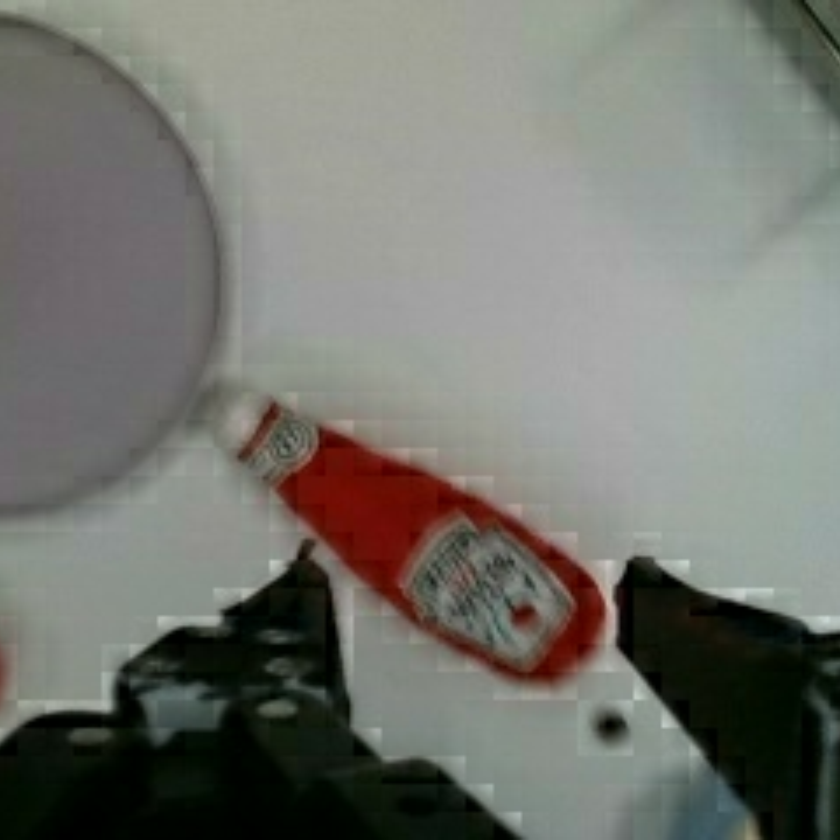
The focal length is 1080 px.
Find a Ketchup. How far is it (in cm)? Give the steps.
Location: (414, 540)
Endpoints: (389, 600), (453, 488)
Apparent size = √((453 - 389)² + (600 - 488)²) = 129 px
Actual size ≈ 6.0 cm
Depth = focal length · actual size / apparent size = 1080 · 6.0 / 129 = 50.2 cm
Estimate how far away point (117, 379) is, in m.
0.521
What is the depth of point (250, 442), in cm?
51.4
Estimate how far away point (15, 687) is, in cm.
53.5
